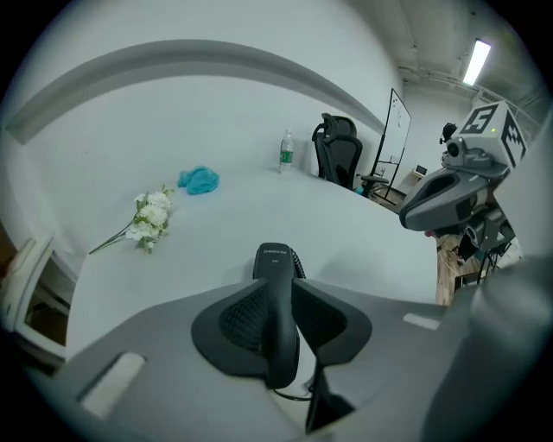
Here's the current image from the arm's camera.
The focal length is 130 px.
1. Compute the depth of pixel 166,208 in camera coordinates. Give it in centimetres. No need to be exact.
That's 28 cm.
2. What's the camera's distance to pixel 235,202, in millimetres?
Close to 399 mm.
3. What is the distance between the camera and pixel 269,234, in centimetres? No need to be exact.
29 cm, roughly.
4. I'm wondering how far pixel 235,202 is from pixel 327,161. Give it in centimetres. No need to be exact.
Just about 45 cm.
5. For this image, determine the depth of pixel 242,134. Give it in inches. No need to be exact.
29 in.
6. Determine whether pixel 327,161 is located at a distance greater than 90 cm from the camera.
no
